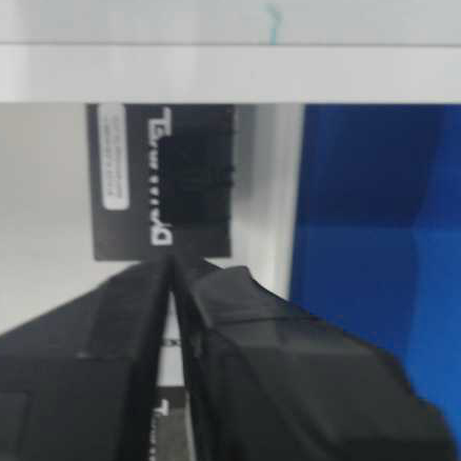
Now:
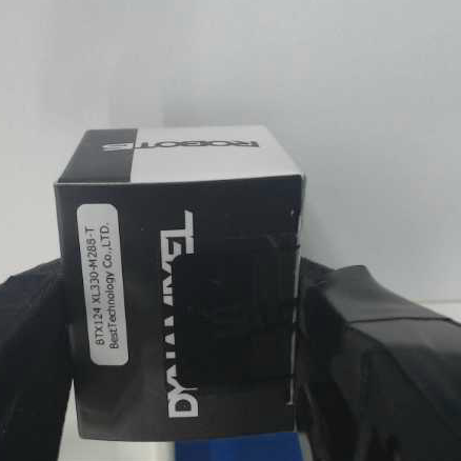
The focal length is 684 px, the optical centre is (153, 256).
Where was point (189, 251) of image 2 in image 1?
moved
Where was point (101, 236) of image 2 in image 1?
moved
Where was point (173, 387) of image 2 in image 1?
moved
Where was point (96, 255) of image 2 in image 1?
moved
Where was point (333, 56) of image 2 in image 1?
out of view
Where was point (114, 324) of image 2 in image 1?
moved
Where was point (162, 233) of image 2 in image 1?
moved
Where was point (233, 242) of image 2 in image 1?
moved
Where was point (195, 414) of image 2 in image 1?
moved
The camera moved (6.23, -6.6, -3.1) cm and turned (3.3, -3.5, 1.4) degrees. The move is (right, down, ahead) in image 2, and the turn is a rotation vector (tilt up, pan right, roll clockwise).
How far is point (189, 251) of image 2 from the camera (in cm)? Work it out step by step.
Same point in image 1: it moved, so can't triangulate
Depth by eye ≈ 12.9 cm
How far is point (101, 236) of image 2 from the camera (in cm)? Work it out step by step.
Same point in image 1: it moved, so can't triangulate
Depth by eye ≈ 12.8 cm
